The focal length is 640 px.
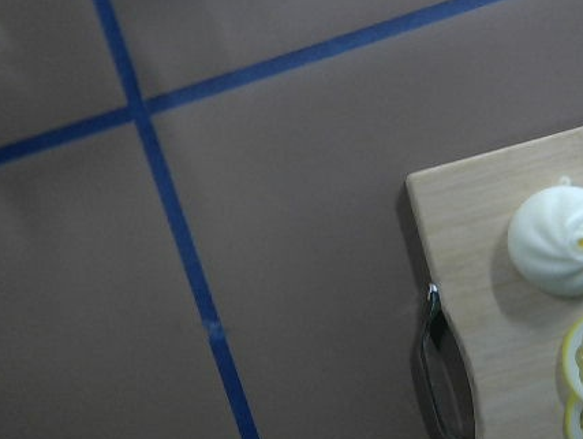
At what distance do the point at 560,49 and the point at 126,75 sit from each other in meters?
0.249

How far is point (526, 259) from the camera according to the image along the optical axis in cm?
32.5

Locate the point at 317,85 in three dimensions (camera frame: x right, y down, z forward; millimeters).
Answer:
(15, -77, 364)

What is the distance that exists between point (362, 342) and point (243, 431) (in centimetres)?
8.5

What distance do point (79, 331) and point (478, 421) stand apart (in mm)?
233

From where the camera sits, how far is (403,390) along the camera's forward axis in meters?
0.363

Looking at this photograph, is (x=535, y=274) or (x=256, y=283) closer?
(x=535, y=274)

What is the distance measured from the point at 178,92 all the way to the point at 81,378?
0.173m

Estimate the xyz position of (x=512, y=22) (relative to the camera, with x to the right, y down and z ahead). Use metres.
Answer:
(0.127, -0.113, 0.358)

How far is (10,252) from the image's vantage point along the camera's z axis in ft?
1.228

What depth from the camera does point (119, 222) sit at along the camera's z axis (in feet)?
1.217

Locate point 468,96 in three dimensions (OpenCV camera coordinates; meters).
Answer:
(0.102, -0.071, 0.359)

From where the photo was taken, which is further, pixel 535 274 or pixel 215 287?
pixel 215 287

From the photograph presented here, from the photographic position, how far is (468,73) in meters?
0.359

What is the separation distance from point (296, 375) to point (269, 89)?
6.48 inches

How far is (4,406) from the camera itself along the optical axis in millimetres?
375

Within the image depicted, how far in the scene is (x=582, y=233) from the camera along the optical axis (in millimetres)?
310

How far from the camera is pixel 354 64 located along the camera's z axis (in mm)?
363

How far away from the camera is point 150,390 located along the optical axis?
1.216ft

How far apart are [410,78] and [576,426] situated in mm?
216
